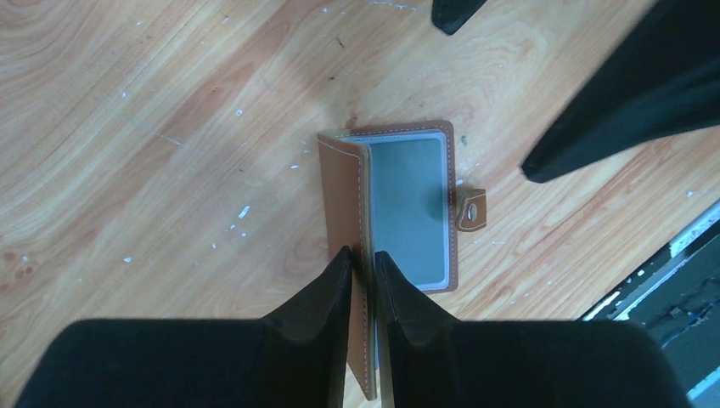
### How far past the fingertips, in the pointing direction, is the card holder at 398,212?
Around 53mm forward.

